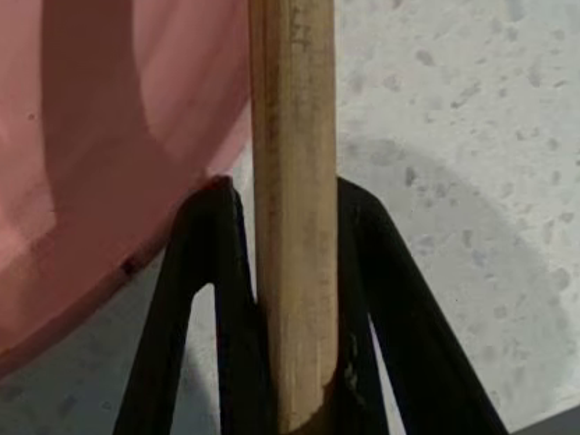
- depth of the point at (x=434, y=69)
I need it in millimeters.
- 182 mm.
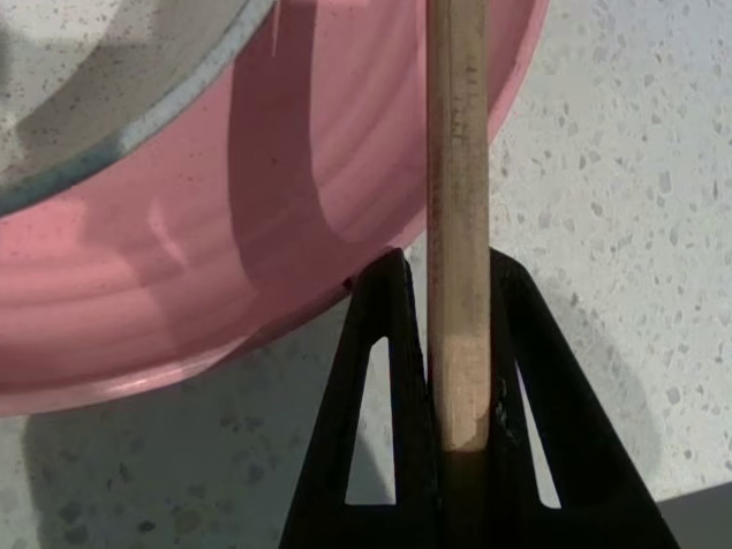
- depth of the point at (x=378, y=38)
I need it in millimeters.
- 150 mm.
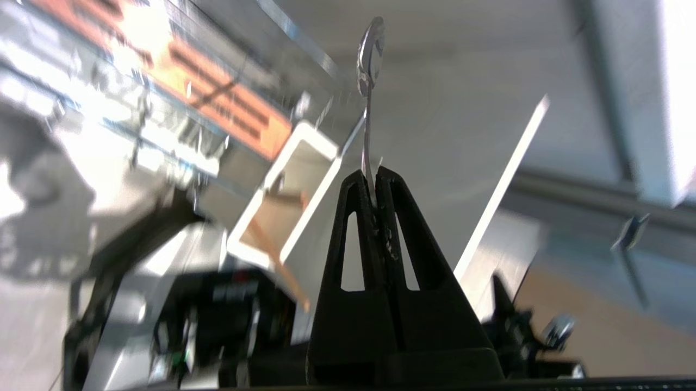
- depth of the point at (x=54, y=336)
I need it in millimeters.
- 792 mm.
